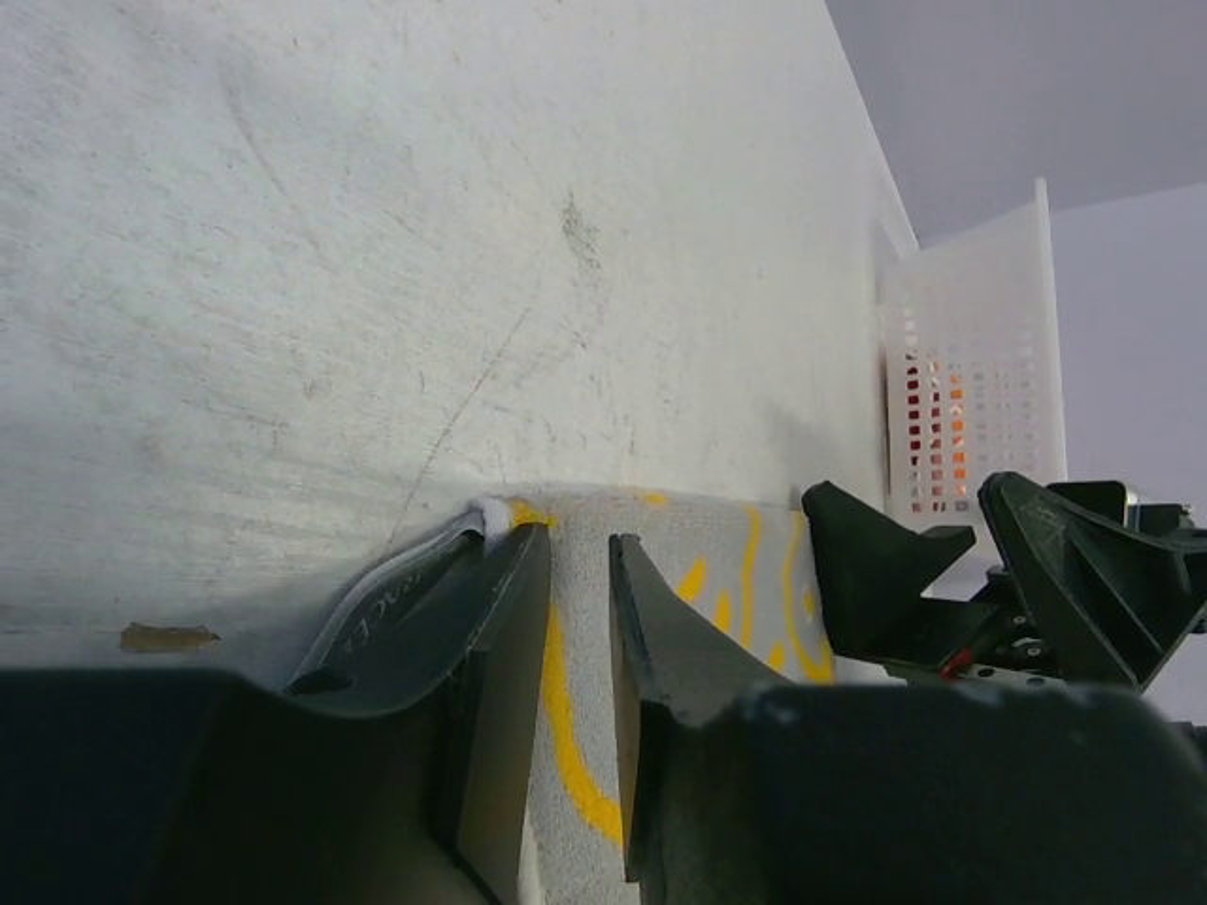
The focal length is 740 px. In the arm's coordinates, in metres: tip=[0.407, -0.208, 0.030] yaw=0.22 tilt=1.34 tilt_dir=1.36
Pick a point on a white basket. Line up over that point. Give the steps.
White basket: at (966, 302)
Where the gripper would land: (520, 548)
Error right in the image: about 0.377 m
Error up in the image: about 0.184 m
Image right, in the arm's axes = (cos(yaw), sin(yaw)) = (cos(0.22), sin(0.22)) = (0.976, 0.218)
Image up, in the arm's axes = (-sin(yaw), cos(yaw)) = (-0.218, 0.976)
Move = error right * image right + error up * image up = 0.377 * (0.976, 0.218) + 0.184 * (-0.218, 0.976) = (0.328, 0.262) m
Goal = tip + move = (0.407, -0.208) + (0.328, 0.262) = (0.735, 0.054) m
Distance to move = sqrt(0.328^2 + 0.262^2) = 0.420 m
Lined up to begin with (within 0.02 m)? 0.420 >= 0.02, so no
